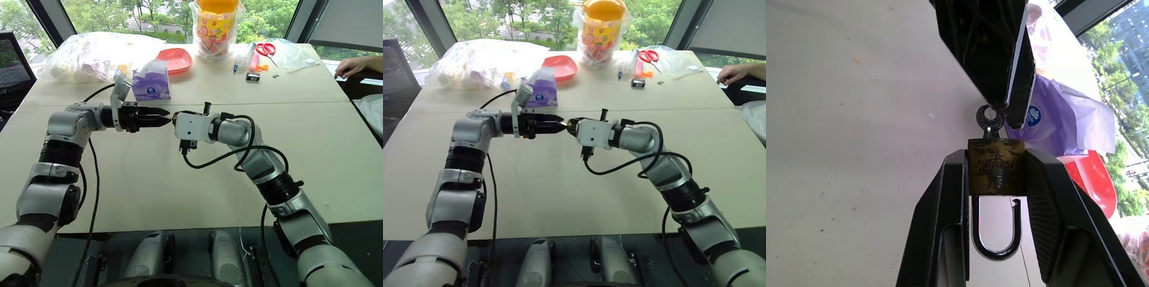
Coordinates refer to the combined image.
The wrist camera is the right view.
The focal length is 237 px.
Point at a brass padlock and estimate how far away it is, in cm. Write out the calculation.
Position in the image: (996, 174)
Edge pixels: (996, 139), (996, 195)
Apparent span = 195 − 139 = 56 px
True span ≈ 2.3 cm
Distance = focal length × true span / apparent span = 237 × 2.3 / 56 = 9.7 cm
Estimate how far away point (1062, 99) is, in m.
0.273
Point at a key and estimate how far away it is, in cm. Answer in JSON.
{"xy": [988, 121], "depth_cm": 11.0}
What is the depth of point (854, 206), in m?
0.162
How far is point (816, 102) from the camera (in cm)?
17.3
